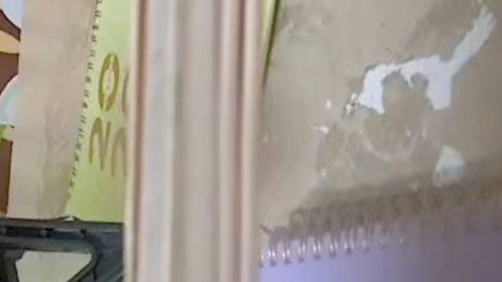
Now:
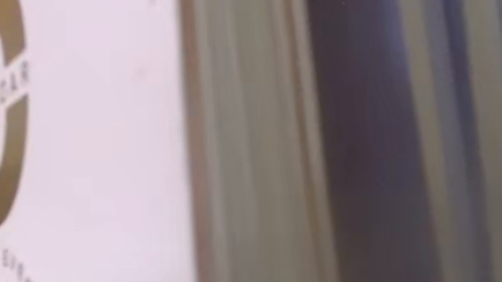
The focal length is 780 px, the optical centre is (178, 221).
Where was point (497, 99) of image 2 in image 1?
out of view
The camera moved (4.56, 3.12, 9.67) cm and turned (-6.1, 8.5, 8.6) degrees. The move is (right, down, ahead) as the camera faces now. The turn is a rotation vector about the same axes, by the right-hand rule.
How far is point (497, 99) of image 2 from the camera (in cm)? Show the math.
Match in image 1: out of view, so can't triangulate
Depth by eye ~ 9.7 cm
